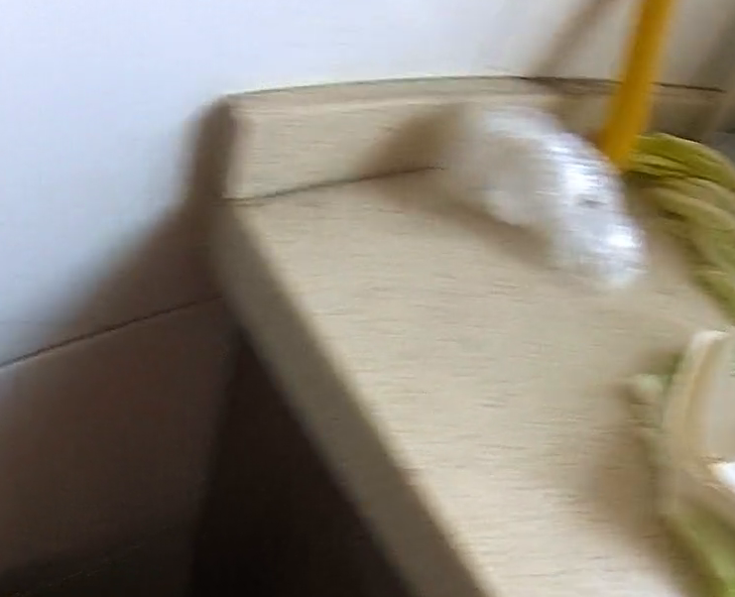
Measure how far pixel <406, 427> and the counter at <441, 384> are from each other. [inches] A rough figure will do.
Roughly 1 inch

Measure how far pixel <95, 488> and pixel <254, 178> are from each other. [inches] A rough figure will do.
Roughly 9 inches

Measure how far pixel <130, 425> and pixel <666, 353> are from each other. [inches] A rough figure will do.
Roughly 11 inches

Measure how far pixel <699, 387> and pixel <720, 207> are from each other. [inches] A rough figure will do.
Roughly 6 inches

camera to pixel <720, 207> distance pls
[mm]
Roughly 354 millimetres

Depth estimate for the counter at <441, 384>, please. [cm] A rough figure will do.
Roughly 25 centimetres

